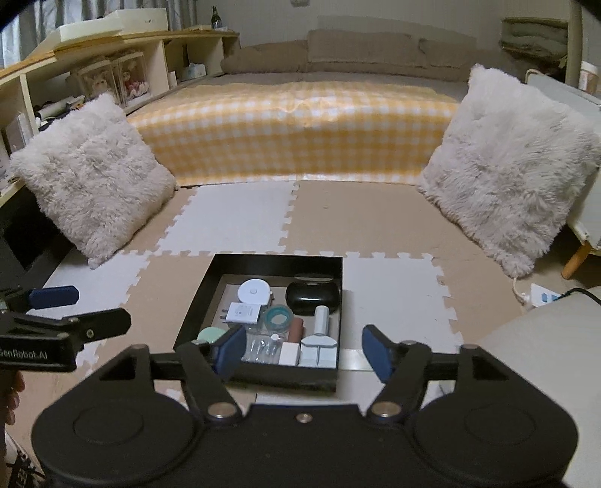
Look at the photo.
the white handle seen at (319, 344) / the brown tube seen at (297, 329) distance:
4 cm
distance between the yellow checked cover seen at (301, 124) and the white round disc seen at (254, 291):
40 cm
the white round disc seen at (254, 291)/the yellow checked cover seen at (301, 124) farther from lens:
The yellow checked cover
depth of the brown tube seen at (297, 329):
37 cm
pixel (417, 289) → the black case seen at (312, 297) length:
18 cm
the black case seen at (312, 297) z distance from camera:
40 cm
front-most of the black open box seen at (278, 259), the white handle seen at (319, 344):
The white handle
